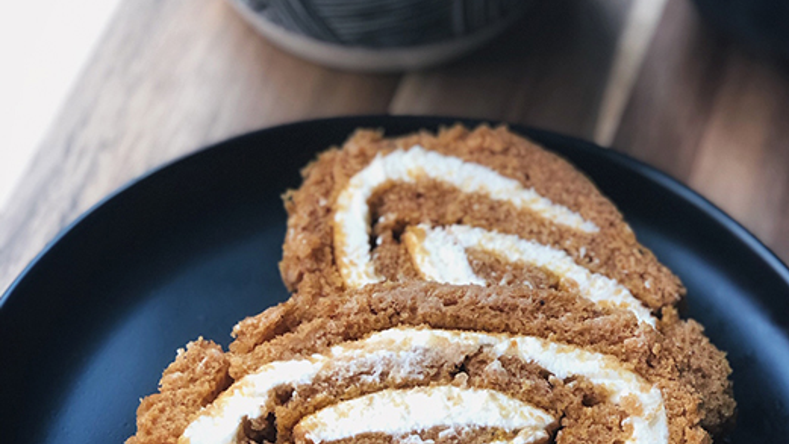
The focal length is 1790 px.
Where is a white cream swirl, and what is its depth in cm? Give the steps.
Pixel: (435, 409)
Edges: (185, 432), (667, 423)
Span in the image = sqrt((667 - 185)^2 + (432 - 423)^2) = 482 px
Physical span: about 8.8 cm
Depth = focal length * physical span / span in the image = 1790 * 8.8 / 482 = 32.7 cm
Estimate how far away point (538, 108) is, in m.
0.41
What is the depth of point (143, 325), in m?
0.35
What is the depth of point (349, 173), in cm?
36.2
